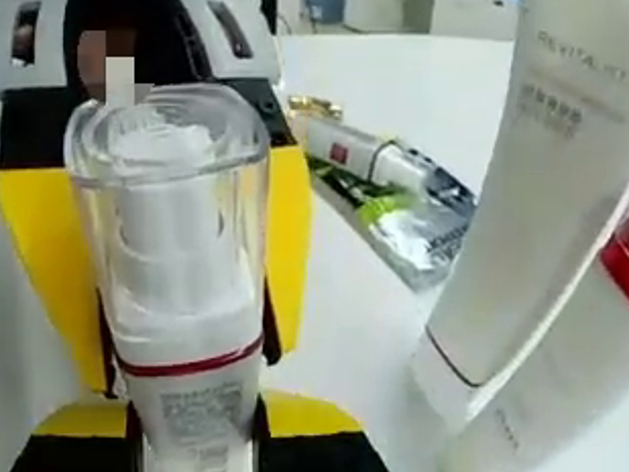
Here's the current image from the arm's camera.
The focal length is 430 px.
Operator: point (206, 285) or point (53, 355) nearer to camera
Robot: point (206, 285)
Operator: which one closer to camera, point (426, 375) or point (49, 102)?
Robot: point (49, 102)
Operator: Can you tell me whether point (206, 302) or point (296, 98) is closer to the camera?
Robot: point (206, 302)
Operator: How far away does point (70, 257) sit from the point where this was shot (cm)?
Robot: 8
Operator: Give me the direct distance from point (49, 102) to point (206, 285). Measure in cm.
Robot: 6
